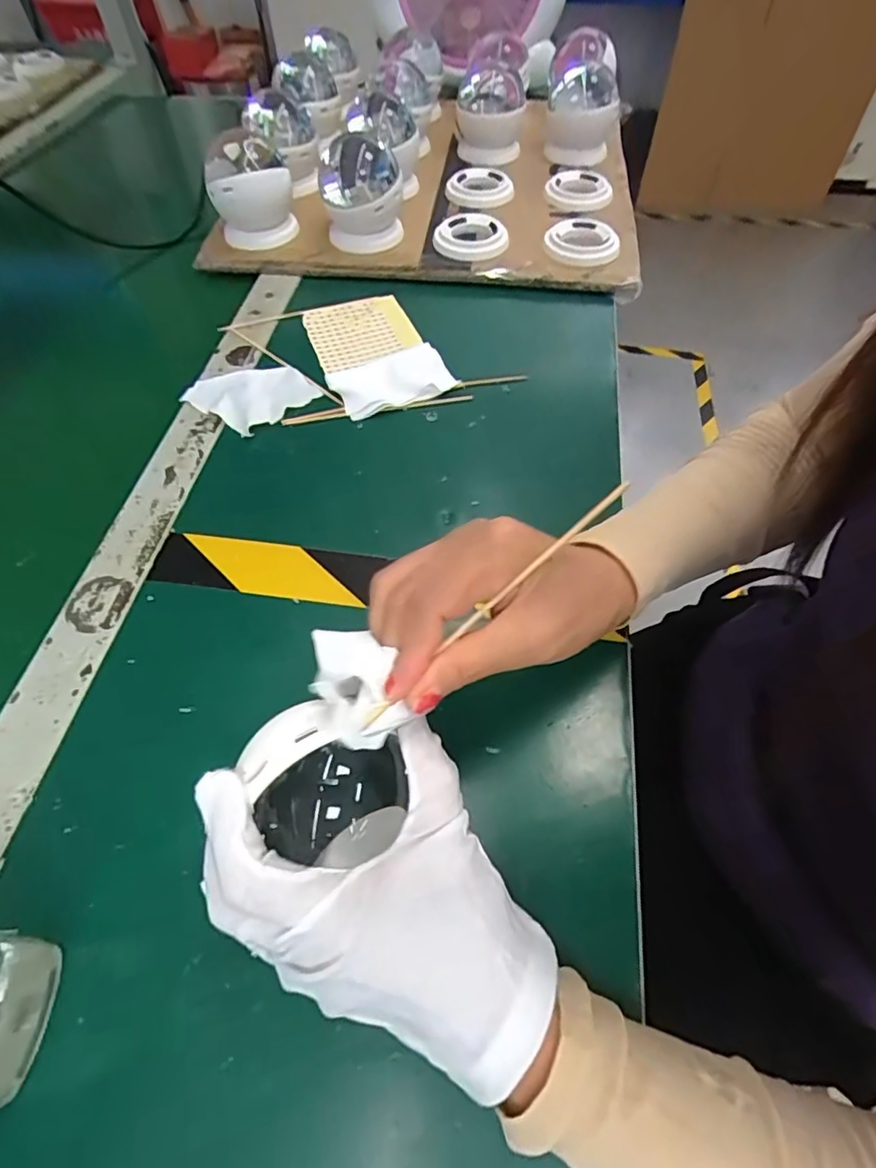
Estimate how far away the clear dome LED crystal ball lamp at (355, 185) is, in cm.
50.9
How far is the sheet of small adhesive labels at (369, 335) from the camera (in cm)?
49.3
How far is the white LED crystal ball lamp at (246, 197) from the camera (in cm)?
51.5
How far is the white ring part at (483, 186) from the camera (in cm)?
59.7
